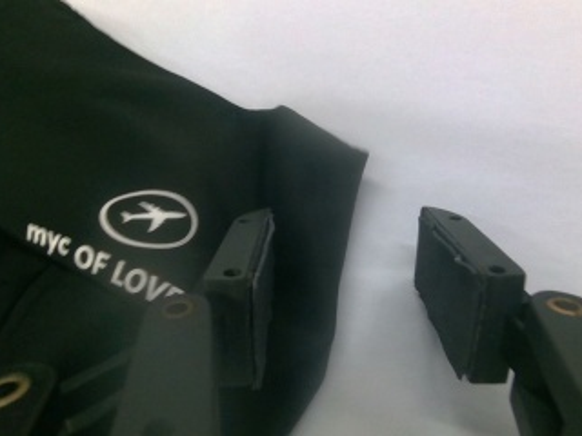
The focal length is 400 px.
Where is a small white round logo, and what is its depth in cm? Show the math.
Pixel: (148, 218)
Edges: (100, 218), (197, 218)
Span in pixels = 197 − 100 = 97 px
True span ≈ 3.1 cm
Distance = focal length × true span / span in pixels = 400 × 3.1 / 97 = 12.8 cm
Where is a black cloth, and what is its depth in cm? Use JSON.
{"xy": [77, 138], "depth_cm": 14.8}
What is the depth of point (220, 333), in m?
0.071
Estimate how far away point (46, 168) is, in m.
0.141
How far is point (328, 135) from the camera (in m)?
0.123
